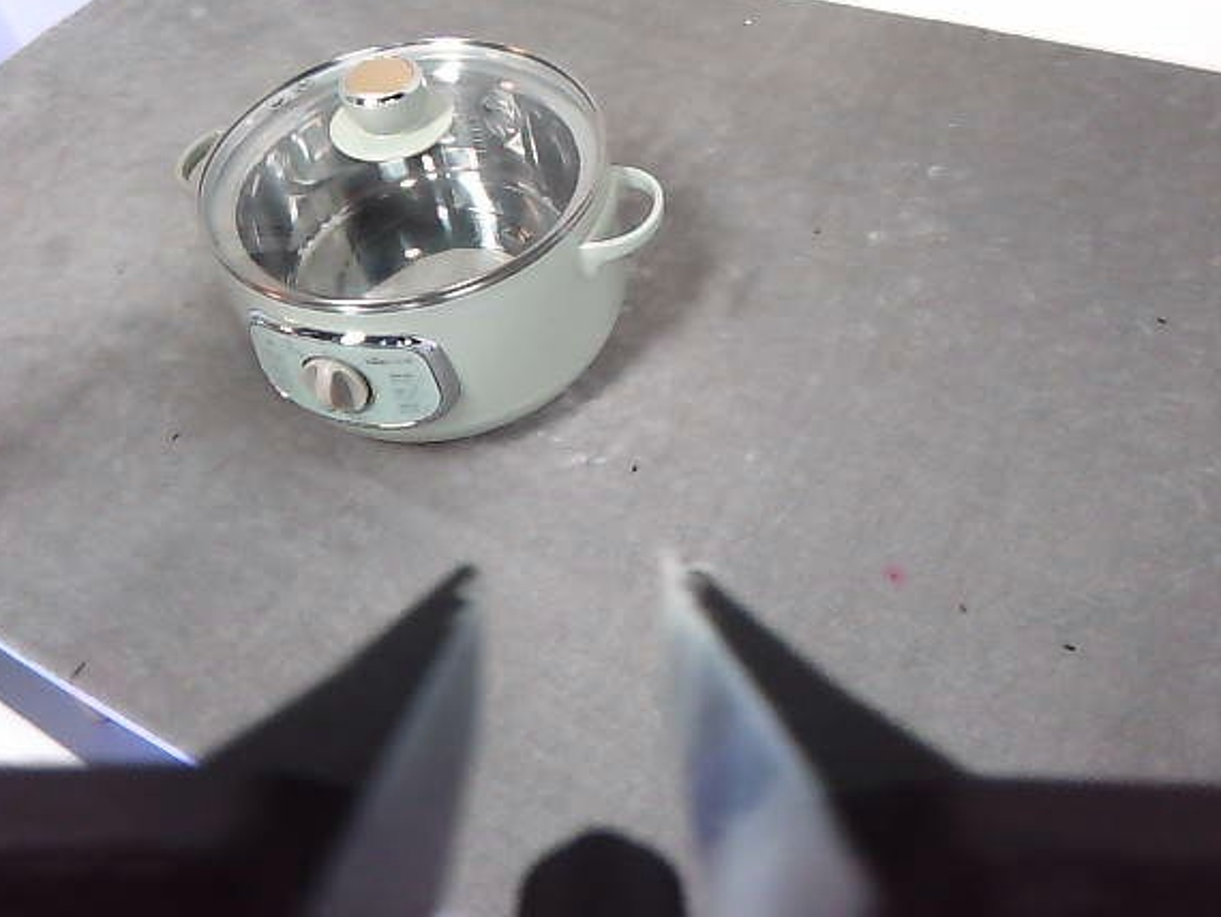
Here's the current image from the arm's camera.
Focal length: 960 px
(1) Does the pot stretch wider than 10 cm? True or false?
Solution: True
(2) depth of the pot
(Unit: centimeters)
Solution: It's roughly 52.7 cm from the lens.
